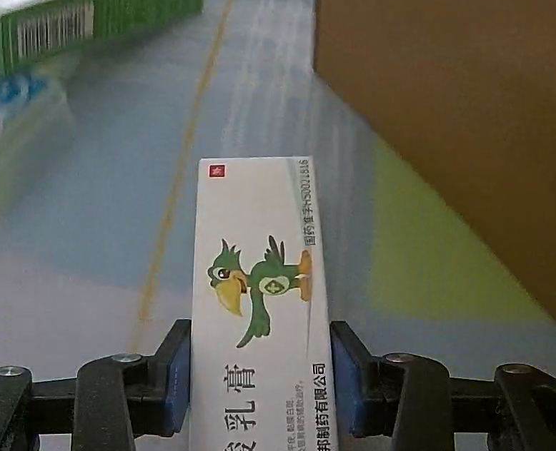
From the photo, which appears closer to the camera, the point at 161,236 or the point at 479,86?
the point at 479,86

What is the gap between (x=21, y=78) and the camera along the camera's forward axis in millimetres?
182

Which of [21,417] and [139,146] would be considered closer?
[21,417]

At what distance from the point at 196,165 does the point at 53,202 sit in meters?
0.06

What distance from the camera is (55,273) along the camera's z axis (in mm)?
177

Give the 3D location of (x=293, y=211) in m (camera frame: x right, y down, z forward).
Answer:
(0.004, -0.004, 0.143)

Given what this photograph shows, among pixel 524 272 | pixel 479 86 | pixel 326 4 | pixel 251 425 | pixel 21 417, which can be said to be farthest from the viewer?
pixel 326 4

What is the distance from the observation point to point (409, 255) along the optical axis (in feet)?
0.60

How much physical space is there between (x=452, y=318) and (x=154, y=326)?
9.8 cm

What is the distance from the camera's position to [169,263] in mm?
180

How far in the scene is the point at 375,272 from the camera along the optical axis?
0.590 ft

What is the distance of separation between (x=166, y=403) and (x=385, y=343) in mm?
93

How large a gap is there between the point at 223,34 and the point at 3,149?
116mm

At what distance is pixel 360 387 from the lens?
0.10 metres

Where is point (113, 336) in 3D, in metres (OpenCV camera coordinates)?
(-0.053, 0.036, 0.166)

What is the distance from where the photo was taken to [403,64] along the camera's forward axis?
17.0 cm

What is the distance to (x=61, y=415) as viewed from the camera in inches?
3.39

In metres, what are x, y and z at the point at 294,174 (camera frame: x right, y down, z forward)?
(0.005, -0.014, 0.150)

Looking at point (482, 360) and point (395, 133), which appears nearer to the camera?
point (482, 360)

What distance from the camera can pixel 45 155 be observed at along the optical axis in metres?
0.20

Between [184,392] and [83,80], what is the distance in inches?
6.47

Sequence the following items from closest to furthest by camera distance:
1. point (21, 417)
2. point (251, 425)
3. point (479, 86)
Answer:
point (21, 417) < point (251, 425) < point (479, 86)

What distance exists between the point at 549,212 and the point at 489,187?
0.02 m
